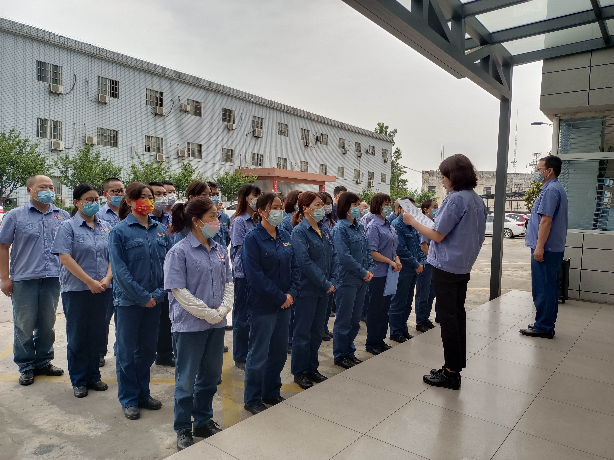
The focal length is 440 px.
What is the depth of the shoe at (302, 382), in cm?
368.1
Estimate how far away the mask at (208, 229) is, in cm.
275.4
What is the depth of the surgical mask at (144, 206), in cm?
306.0
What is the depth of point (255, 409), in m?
3.15
